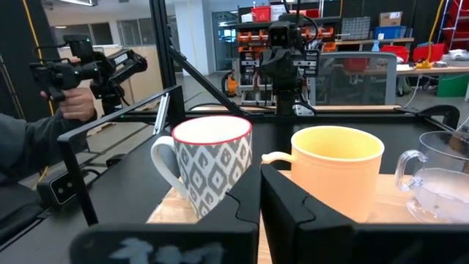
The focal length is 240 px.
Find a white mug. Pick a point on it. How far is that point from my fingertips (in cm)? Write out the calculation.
Where the fingertips would meet: pixel (258, 173), depth ≈ 10.9 cm
White mug: pixel (209, 165), depth ≈ 22.2 cm
Ahead = object depth - fingertip depth = 22.2 - 10.9 = 11.3 cm
Right of the fingertips ≈ -3.5 cm
Down from the fingertips ≈ 1.2 cm
Total distance = sqrt(ahead^2 + right^2 + down^2) = sqrt(11.3^2 + (-3.5)^2 + 1.2^2) = 11.9 cm
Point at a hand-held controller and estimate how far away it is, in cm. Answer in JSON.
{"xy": [57, 75], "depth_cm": 49.3}
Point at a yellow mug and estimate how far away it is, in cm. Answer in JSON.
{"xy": [337, 172], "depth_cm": 20.5}
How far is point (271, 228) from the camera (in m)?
0.081
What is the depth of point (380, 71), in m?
1.208
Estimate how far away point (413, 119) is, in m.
0.627
